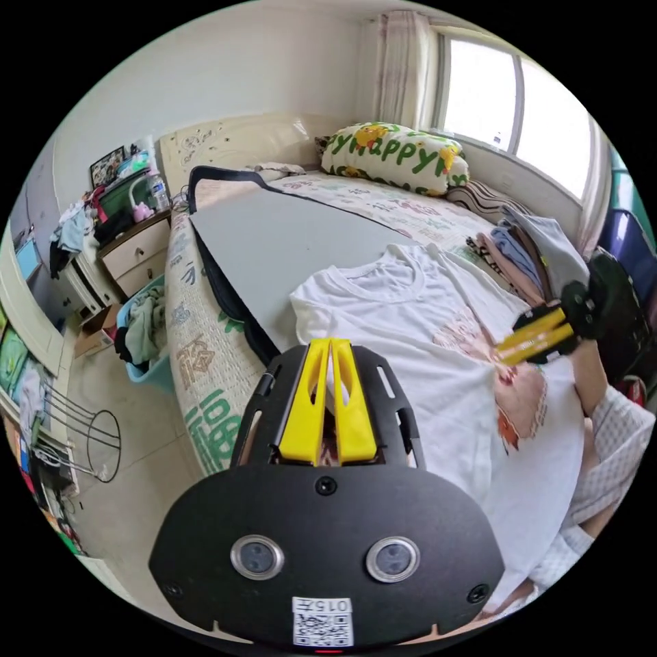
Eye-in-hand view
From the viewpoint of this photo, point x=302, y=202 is 65.3 cm away.
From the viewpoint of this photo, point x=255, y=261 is 36.8 cm away.
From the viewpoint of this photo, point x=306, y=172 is 121.9 cm away.
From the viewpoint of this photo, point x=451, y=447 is 16.7 cm away.
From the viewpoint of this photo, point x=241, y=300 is 29.9 cm away.
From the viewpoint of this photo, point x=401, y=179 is 98.0 cm away.
